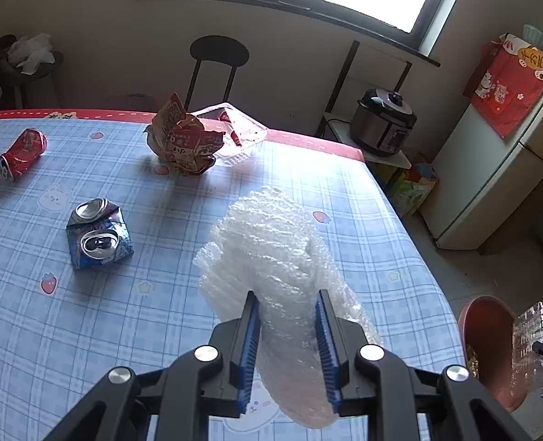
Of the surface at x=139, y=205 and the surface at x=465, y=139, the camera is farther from the surface at x=465, y=139.
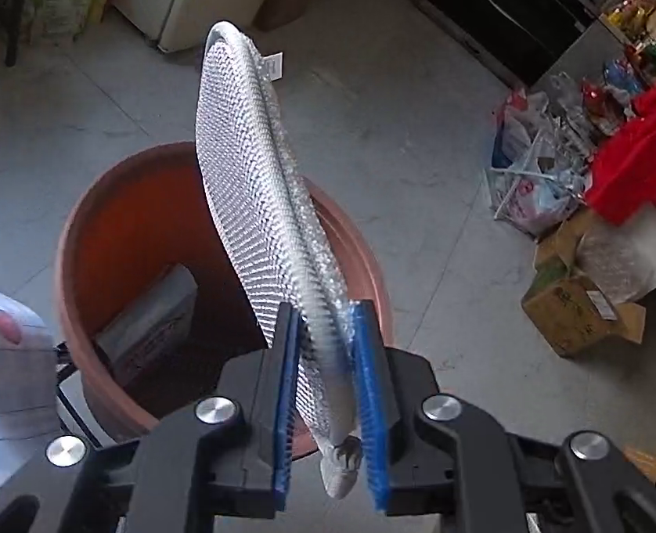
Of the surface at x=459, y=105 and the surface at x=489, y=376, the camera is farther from the surface at x=459, y=105.
